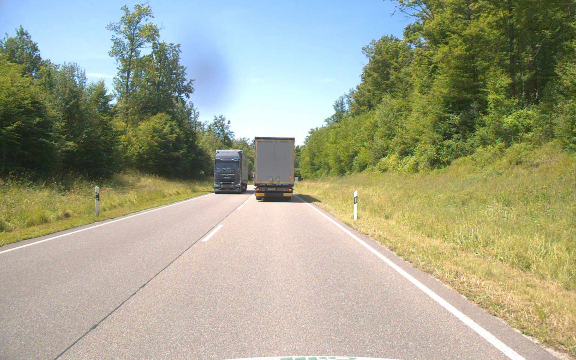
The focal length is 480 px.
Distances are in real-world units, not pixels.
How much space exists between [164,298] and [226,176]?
131 feet

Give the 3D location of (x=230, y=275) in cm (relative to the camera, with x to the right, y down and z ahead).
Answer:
(-97, 147, 763)

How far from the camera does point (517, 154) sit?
2103 centimetres

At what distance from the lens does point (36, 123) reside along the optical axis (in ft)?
77.4

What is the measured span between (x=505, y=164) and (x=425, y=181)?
232 inches

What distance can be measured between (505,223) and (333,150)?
54060 millimetres

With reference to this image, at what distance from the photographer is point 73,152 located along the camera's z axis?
32525 millimetres

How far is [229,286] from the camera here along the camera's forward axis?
688cm

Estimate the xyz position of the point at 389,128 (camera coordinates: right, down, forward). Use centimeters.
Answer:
(934, -450, 4686)

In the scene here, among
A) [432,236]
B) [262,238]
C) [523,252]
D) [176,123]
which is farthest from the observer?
[176,123]

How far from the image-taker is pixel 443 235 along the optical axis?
41.6 ft

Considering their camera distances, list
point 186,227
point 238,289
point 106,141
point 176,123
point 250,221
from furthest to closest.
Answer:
point 176,123, point 106,141, point 250,221, point 186,227, point 238,289

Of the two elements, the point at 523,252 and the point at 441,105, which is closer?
the point at 523,252

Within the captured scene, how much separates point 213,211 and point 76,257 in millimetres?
12411

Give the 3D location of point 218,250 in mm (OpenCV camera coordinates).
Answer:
(-1557, 1478, 10169)

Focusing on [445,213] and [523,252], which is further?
[445,213]

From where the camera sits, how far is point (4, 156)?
23.9 m

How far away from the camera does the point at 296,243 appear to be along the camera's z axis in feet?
37.8

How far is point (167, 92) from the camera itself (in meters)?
71.8

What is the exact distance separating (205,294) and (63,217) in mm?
13749

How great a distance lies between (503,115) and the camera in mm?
26344

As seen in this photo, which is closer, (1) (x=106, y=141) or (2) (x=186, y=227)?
(2) (x=186, y=227)

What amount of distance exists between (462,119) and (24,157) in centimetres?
2429
